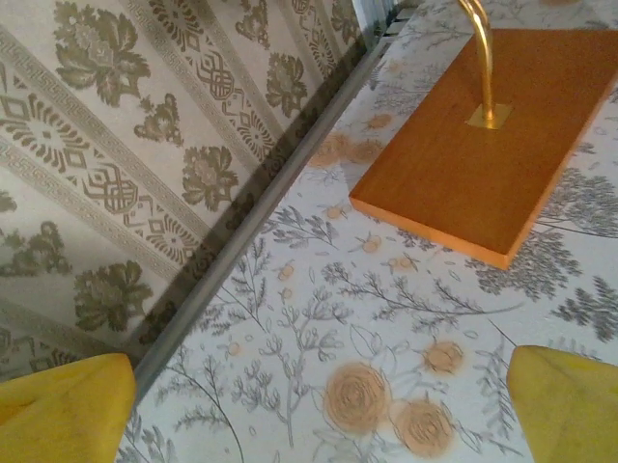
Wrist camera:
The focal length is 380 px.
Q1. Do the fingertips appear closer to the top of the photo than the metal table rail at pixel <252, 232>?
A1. No.

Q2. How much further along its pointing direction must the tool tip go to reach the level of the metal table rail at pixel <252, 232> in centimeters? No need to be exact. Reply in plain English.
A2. 23 centimetres from the fingertips.

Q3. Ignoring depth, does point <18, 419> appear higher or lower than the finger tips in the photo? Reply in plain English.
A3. Point <18, 419> is lower in the photo.

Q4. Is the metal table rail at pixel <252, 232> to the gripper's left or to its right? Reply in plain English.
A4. That's left.

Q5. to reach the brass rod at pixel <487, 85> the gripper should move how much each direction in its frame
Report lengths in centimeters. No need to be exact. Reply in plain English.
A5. About 12 centimetres to the right, 5 centimetres up and 20 centimetres forward.

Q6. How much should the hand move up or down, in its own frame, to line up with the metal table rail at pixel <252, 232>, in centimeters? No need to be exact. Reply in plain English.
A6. The gripper's vertical error to the metal table rail at pixel <252, 232>, expressed in its own frame, is 7 centimetres down.

